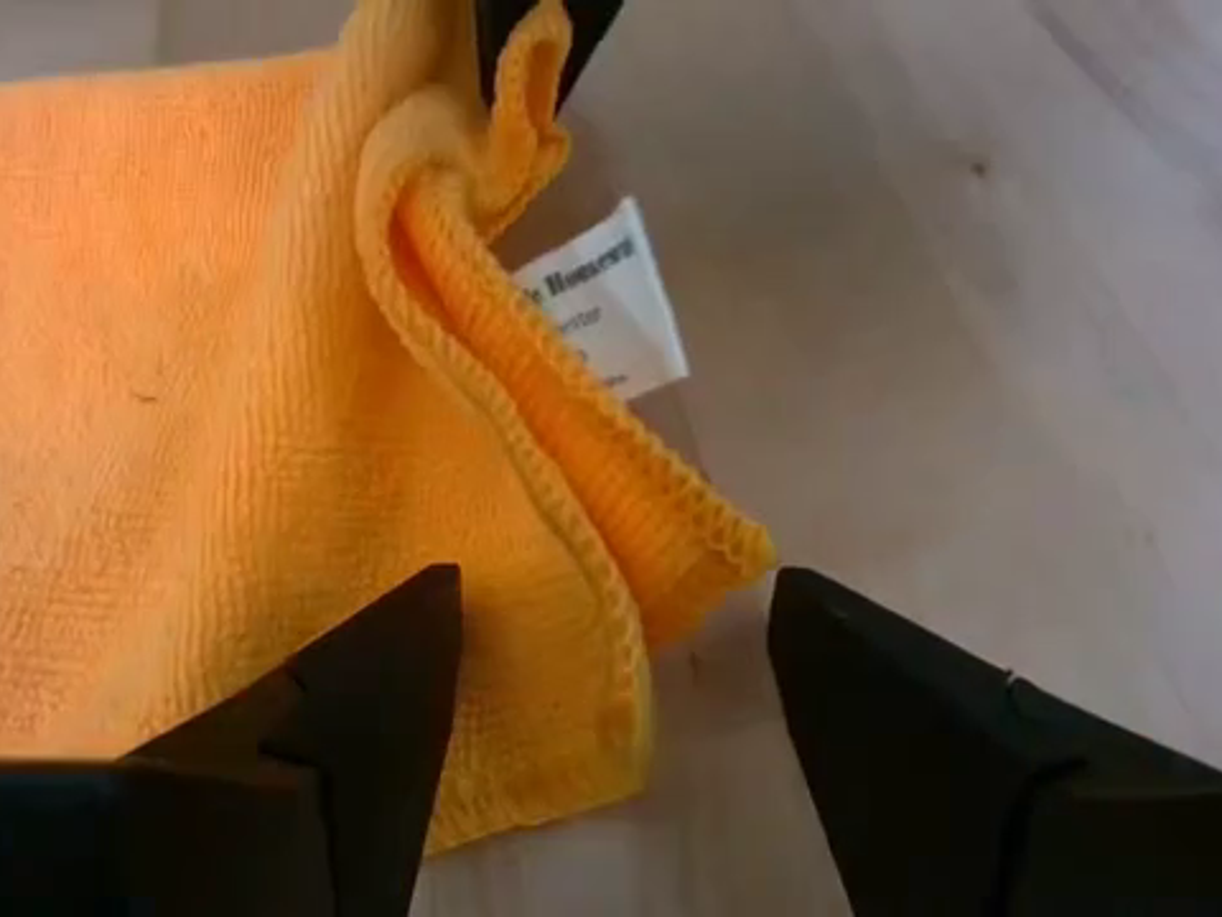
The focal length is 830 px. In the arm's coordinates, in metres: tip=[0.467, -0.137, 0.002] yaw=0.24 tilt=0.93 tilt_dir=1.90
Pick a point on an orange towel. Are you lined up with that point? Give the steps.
Orange towel: at (154, 378)
Spot straight below the gripper: (625, 610)
Offset right in the image ≈ -0.078 m
Offset up in the image ≈ 0.046 m
Image right, in the arm's axes = (cos(yaw), sin(yaw)) = (cos(0.24), sin(0.24)) = (0.971, 0.238)
Image up, in the arm's axes = (-sin(yaw), cos(yaw)) = (-0.238, 0.971)
Move = offset right · image right + offset up · image up = -0.078 · (0.971, 0.238) + 0.046 · (-0.238, 0.971) = (-0.087, 0.026) m
New position = tip + move = (0.467, -0.137) + (-0.087, 0.026) = (0.380, -0.111) m
Distance to move = √((-0.087)² + 0.026²) = 0.091 m
Lined up (within 0.02 m)? 0.091 ≥ 0.02, so no
